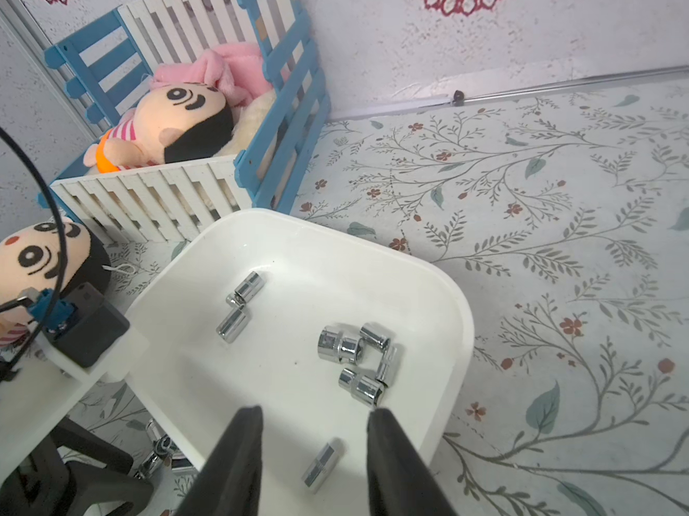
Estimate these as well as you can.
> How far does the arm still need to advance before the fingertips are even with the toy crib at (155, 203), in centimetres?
around 31.6 cm
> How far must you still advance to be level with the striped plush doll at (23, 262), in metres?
around 0.232 m
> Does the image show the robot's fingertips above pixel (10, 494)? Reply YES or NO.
YES
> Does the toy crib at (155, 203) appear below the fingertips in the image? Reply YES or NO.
NO
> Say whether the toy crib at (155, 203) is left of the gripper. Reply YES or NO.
YES
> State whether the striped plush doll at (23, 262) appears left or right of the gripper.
left
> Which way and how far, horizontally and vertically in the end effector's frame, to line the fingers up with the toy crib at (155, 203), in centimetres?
18.6 cm to the left and 6.8 cm down
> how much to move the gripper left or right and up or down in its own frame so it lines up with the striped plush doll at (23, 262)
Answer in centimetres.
28.8 cm to the left and 9.2 cm down
